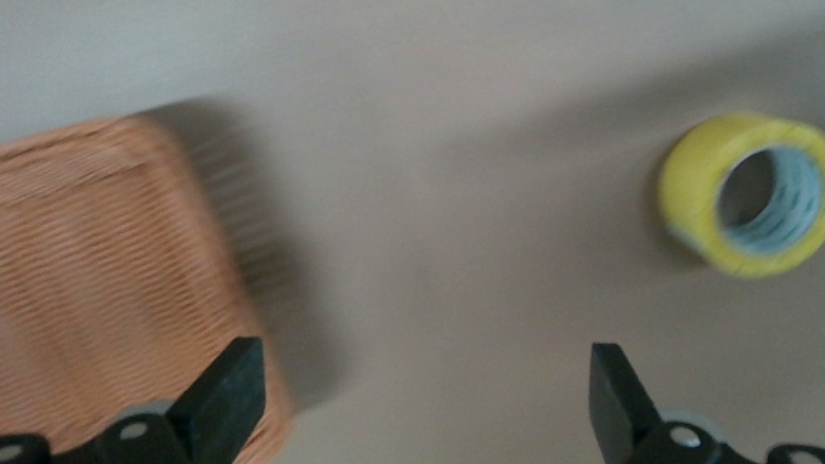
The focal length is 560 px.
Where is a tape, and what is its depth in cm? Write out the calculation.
Position in the image: (768, 245)
Edge pixels: (731, 274), (770, 117)
Span in pixels = √((770 - 731)² + (274 - 117)²) = 162 px
Real span ≈ 11.1 cm
Depth = focal length × real span / span in pixels = 560 × 11.1 / 162 = 38.4 cm
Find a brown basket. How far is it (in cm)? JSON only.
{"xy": [122, 292], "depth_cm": 38.6}
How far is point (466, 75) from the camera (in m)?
0.383
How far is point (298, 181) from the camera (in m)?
0.386
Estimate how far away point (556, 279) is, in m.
0.425
